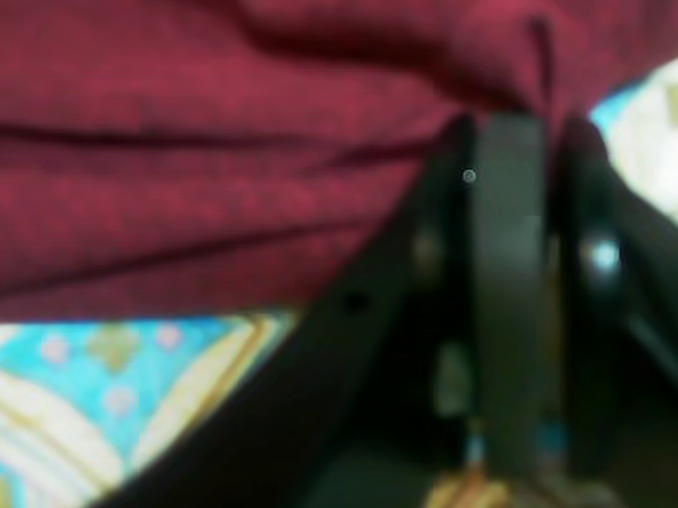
Given 32 centimetres, is the surface at 138,94 nearer the camera than that? (Y/N)
Y
Please report the distance between the lens and the surface at 600,161.
About 9.9 centimetres
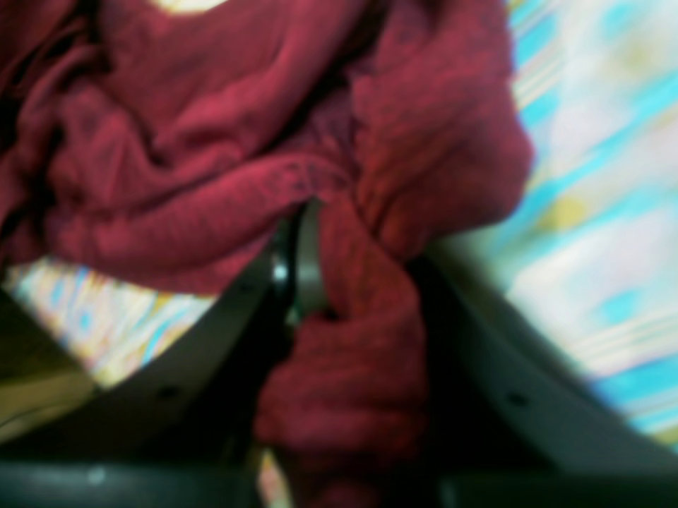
Given 20 centimetres, is the surface at 518,195 nearer the camera than that? (Y/N)
Y
Please report the distance between the lens and the surface at 507,182.
About 8.9 centimetres
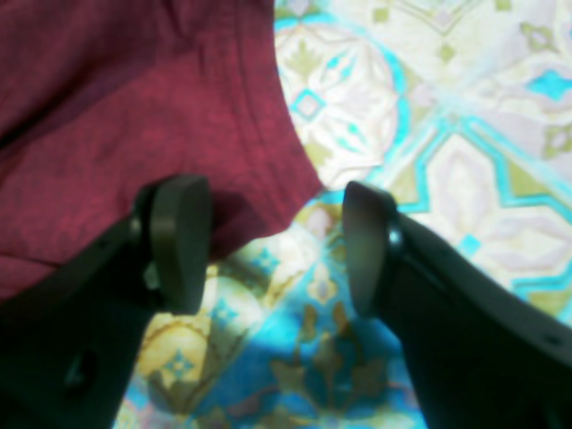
Given 30 centimetres, is the patterned table @ 484,149 nearer the camera than that? (Y/N)
Y
Please report the distance between the lens and the surface at 329,97.
About 14.7 centimetres
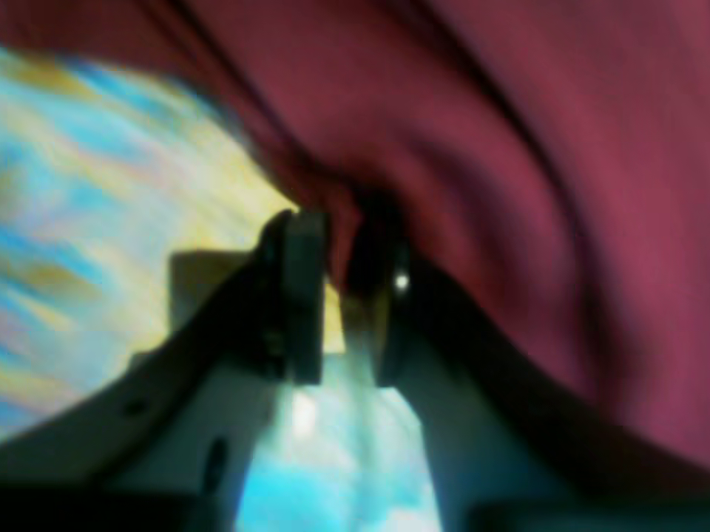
Given 5 centimetres, is the surface at 203,128 nearer the camera than that? (Y/N)
N
Please report the distance between the lens and the surface at 285,65.
About 10.0 centimetres
